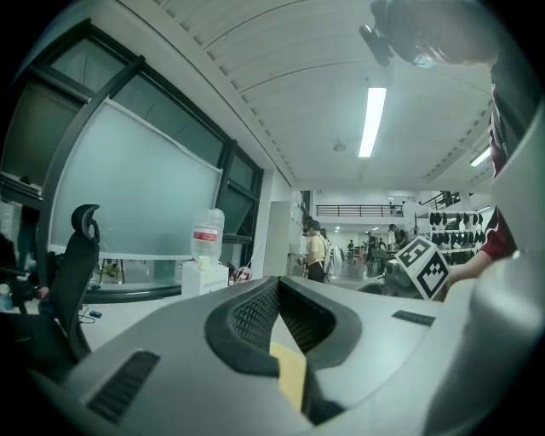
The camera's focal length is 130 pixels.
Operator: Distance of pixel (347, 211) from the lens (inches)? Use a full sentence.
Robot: The range from the camera to pixel (347, 211) is 160.2 inches.
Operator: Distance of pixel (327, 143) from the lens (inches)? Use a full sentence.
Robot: The range from the camera to pixel (327, 143) is 79.9 inches.
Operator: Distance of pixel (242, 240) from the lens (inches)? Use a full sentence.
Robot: The range from the camera to pixel (242, 240) is 83.3 inches.
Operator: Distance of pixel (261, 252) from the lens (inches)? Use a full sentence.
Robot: The range from the camera to pixel (261, 252) is 88.6 inches.
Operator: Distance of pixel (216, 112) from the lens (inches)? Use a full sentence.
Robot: The range from the camera to pixel (216, 112) is 51.9 inches.
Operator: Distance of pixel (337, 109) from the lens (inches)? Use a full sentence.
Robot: The range from the camera to pixel (337, 109) is 52.7 inches.
